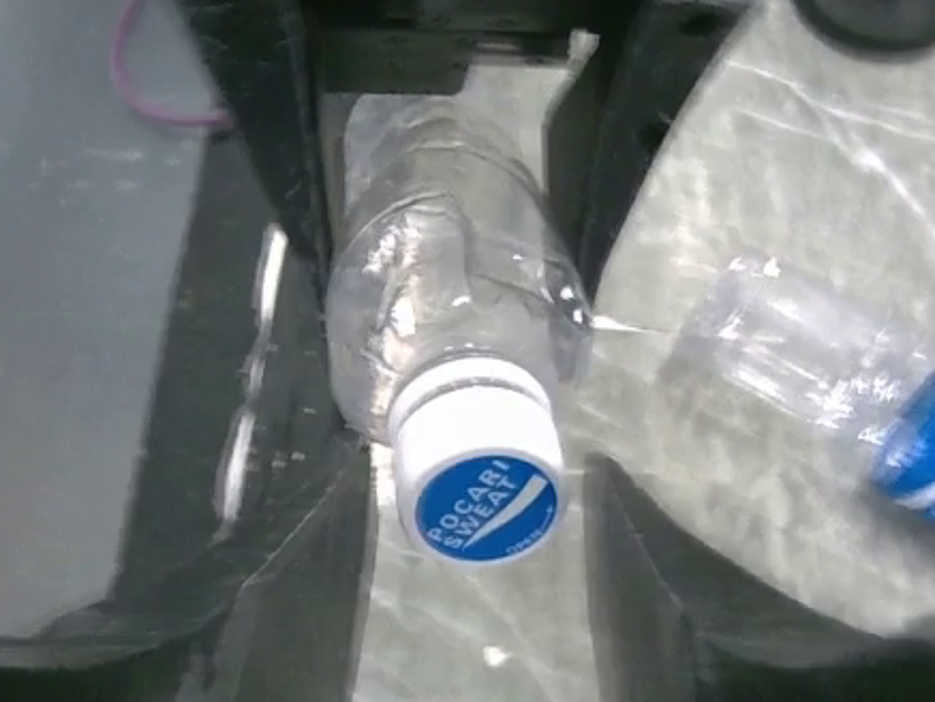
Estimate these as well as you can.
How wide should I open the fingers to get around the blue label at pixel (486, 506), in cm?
about 2.4 cm

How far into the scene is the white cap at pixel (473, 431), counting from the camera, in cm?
about 13.7 cm

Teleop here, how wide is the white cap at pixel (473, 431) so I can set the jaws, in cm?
about 2.8 cm

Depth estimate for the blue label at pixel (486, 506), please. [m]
about 0.141 m

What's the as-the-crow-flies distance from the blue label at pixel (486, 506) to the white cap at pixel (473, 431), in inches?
about 0.5 in

